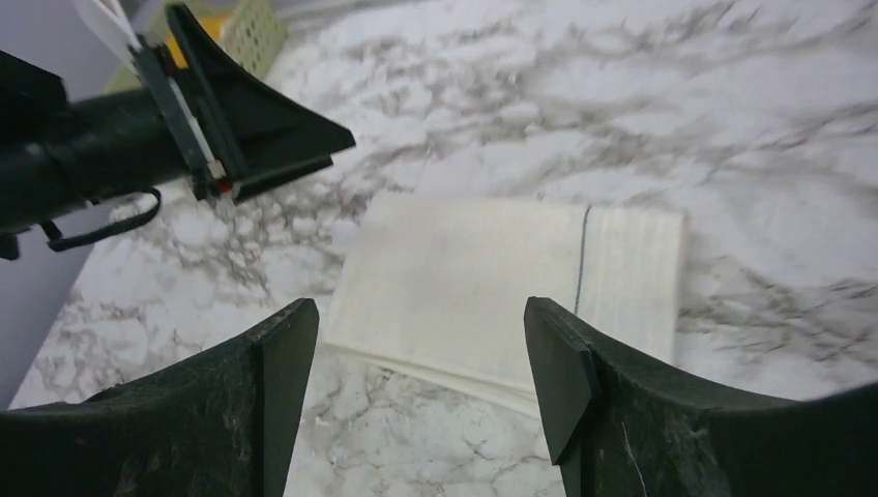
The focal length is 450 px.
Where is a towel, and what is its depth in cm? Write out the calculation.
Position in the image: (452, 258)
Endpoints: (334, 293), (675, 320)
Apparent span = sqrt((675 - 334)**2 + (320 - 293)**2) = 342 px
True span ~ 30.8 cm
Depth = focal length * true span / apparent span = 450 * 30.8 / 342 = 40.5 cm
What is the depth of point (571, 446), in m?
0.103
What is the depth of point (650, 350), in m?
0.328
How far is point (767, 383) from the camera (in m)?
0.295
